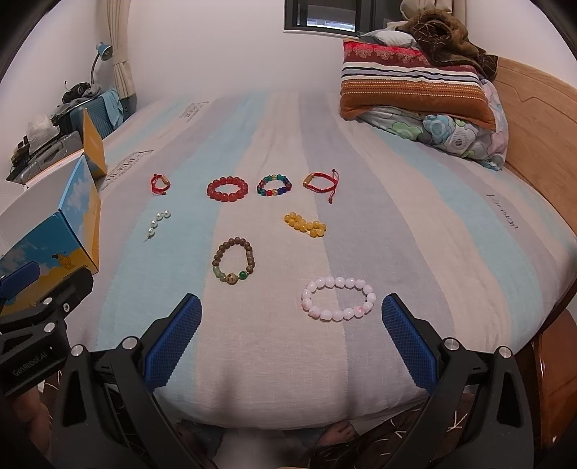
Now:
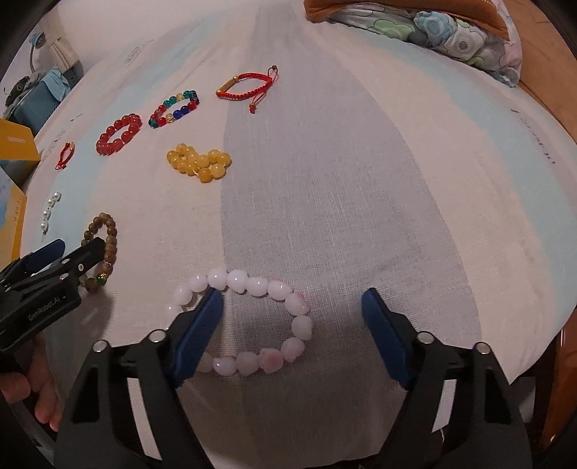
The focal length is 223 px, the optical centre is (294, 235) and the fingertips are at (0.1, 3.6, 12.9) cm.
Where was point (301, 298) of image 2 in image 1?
[370, 286]
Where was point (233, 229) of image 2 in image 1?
[333, 259]
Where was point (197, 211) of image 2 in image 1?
[311, 249]
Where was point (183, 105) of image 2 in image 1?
[283, 186]
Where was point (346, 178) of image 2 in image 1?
[380, 242]
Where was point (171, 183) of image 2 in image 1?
[290, 233]
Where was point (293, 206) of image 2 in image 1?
[358, 252]
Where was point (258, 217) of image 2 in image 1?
[344, 254]
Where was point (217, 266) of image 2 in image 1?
[328, 274]
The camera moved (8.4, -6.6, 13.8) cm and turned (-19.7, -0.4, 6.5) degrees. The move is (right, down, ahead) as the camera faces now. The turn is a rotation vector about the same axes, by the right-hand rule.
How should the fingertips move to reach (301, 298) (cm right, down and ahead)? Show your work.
In image 1: (370, 286)
Lens distortion: small
Corrected for the turn = (370, 286) rotated by (19.7, 0.4, -6.5) degrees = (372, 200)
Parallax in y = 200 - 298 = -98 px
Pixels from centre = 200 - 235 = -35 px
Depth = (focal length · move down - pixels from centre · move ahead) / parallax = (223 · (-6.6) - (-35) · 13.8) / (-98) = (-1471.8 - (-483)) / (-98) = -988.8 / (-98) = 10.1 cm
Right of the camera = (x - centre x) · depth / focal length = (301 - 294) · 10.1 / 223 = 0.3 cm
Down from the camera = (y - centre y) · depth / focal length = (298 - 235) · 10.1 / 223 = 2.9 cm
Offset = (right, down, depth) - fingertips = (0.3, 2.9, 10.1) - (0.1, 3.6, 12.9) = (0.2, -0.7, -2.8) cm
Between the fingers? maybe
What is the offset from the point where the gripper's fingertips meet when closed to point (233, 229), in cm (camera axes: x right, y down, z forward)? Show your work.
In image 1: (333, 259)
Lens distortion: small
Corrected for the turn = (333, 259) rotated by (19.7, 0.4, -6.5) degrees = (334, 176)
Parallax in x = 334 - 233 = 101 px
Pixels from centre = 334 - 294 = 40 px
Depth = (focal length · move right - pixels from centre · move ahead) / parallax = (223 · 8.4 - 40 · 13.8) / 101 = (1873.2 - 552) / 101 = 1321.2 / 101 = 13.1 cm
Right of the camera = (x - centre x) · depth / focal length = (233 - 294) · 13.1 / 223 = -3.6 cm
Down from the camera = (y - centre y) · depth / focal length = (229 - 235) · 13.1 / 223 = -0.4 cm
Offset = (right, down, depth) - fingertips = (-3.6, -0.4, 13.1) - (0.1, 3.6, 12.9) = (-3.7, -4.0, 0.2) cm
Between the fingers? no
